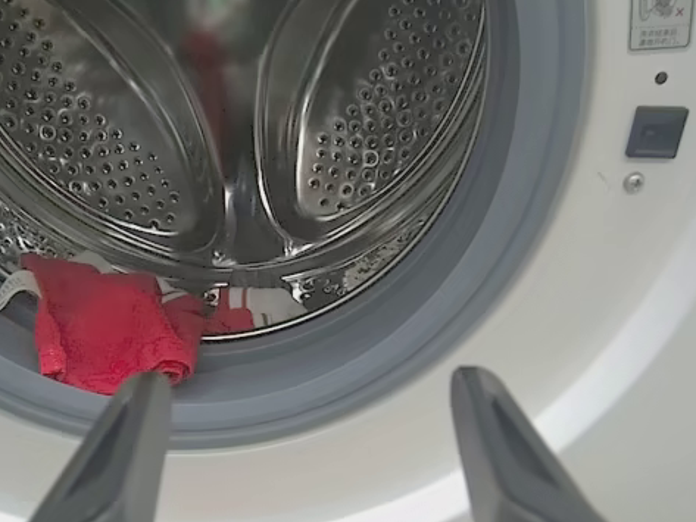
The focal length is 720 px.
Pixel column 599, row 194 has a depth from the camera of 27.2 cm.
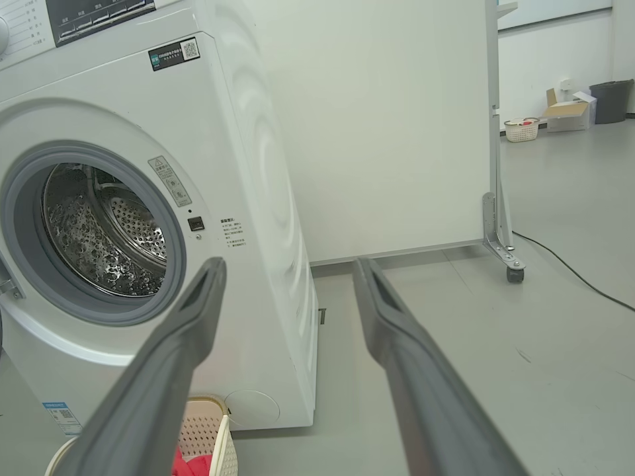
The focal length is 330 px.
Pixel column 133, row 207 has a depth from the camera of 56.0 cm.
